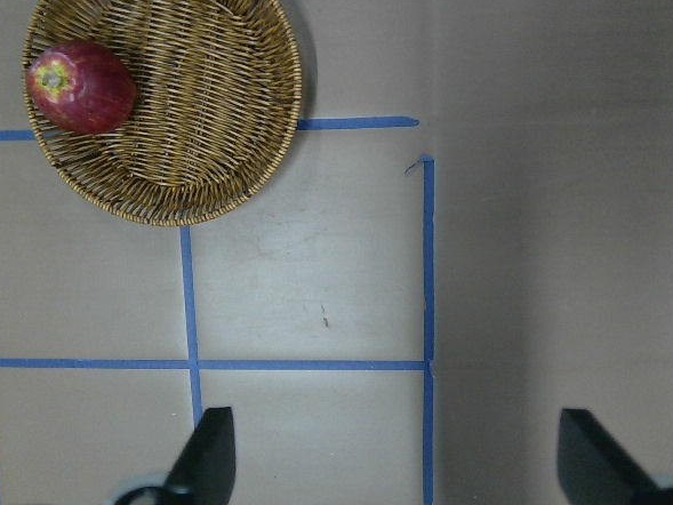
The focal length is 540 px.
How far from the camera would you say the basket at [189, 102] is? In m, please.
0.486 m.
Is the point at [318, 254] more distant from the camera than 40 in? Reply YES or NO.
NO.
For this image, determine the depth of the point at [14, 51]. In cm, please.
49.4 cm.
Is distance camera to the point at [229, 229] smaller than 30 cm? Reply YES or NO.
NO.
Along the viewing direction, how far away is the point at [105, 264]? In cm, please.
52.5 cm.
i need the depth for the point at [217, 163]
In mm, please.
492 mm.
